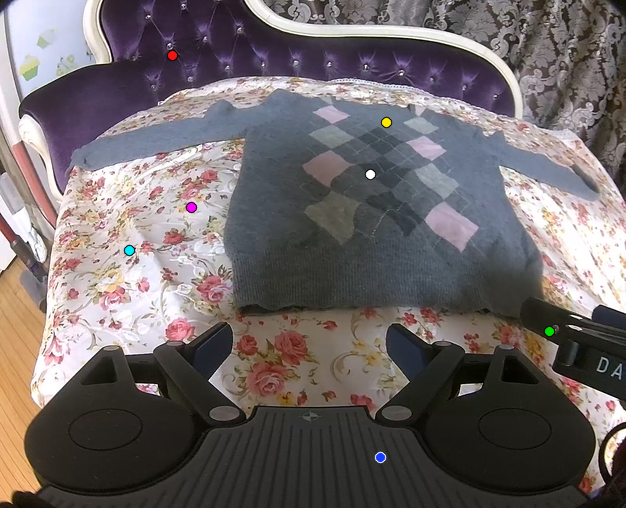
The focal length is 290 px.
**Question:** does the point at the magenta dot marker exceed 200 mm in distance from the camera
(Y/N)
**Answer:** Y.

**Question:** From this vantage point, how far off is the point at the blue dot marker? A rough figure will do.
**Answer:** 47 mm.

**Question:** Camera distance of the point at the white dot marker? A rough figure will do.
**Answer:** 335 mm.

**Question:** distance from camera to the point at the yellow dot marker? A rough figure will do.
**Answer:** 459 mm.

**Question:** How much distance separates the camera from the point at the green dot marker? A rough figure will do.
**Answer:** 110 mm.

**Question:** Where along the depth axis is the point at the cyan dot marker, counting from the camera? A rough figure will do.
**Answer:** 237 mm.

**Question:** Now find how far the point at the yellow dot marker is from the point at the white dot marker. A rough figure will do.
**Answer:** 198 mm.

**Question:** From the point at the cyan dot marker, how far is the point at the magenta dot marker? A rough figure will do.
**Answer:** 87 mm.

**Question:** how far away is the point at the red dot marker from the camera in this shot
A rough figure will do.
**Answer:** 585 mm.

